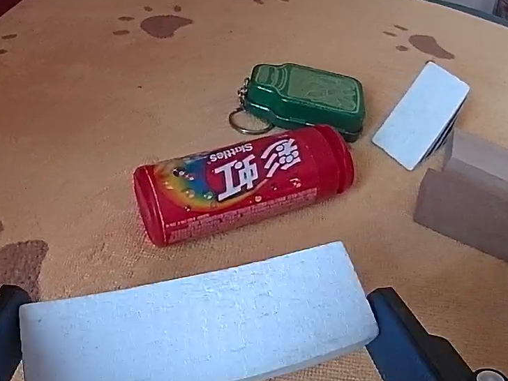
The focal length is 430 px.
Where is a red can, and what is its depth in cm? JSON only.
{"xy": [258, 178], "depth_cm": 16.5}
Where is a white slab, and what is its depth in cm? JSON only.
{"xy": [165, 342], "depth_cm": 9.7}
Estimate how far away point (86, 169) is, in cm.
20.2
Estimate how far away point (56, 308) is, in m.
0.100
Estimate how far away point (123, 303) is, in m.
0.102
